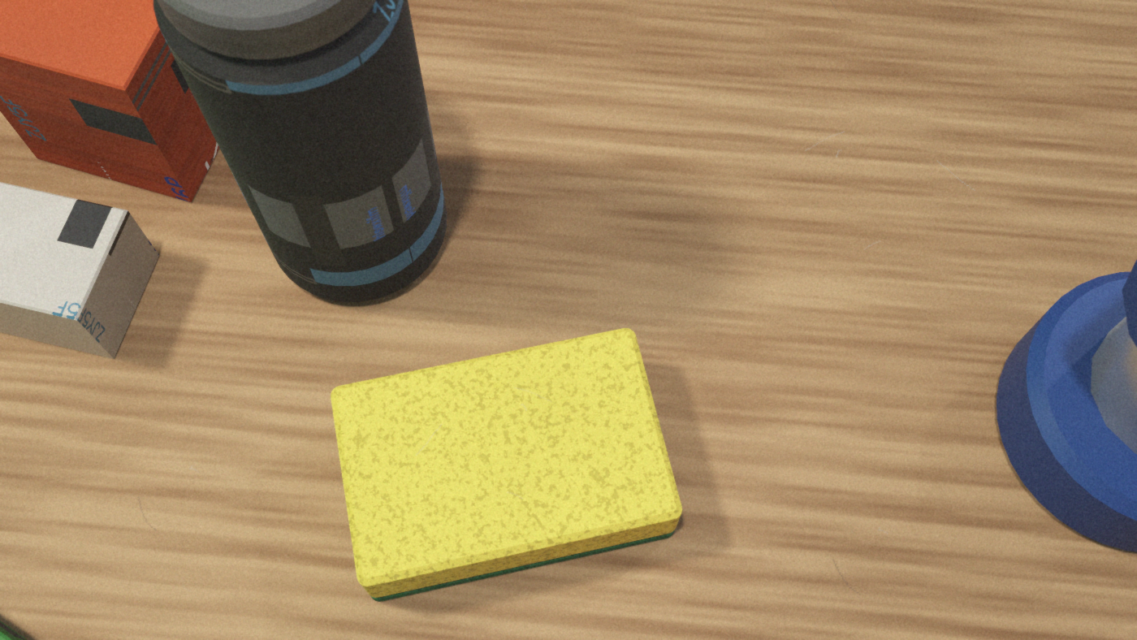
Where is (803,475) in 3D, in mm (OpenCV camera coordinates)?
(78, 51, 376)

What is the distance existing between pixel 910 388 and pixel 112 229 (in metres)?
0.273

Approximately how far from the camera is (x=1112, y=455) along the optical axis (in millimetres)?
343

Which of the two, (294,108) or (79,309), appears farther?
(79,309)

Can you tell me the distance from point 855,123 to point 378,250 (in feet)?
0.625

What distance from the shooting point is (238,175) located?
0.335 m

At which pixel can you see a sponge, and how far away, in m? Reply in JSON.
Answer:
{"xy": [502, 464], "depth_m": 0.348}

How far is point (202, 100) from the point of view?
11.79 inches

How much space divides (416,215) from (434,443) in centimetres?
7.4

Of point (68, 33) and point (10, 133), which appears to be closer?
point (68, 33)

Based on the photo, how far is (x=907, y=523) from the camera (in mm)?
370

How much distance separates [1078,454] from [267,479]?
25.5 centimetres

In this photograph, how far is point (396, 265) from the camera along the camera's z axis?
38.1 cm

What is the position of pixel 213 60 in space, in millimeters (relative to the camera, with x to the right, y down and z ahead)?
(-87, -64, 279)

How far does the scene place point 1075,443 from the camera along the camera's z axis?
0.344 metres

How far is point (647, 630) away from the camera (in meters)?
0.355

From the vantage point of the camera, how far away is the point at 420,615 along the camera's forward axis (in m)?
0.357

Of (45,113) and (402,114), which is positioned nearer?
(402,114)
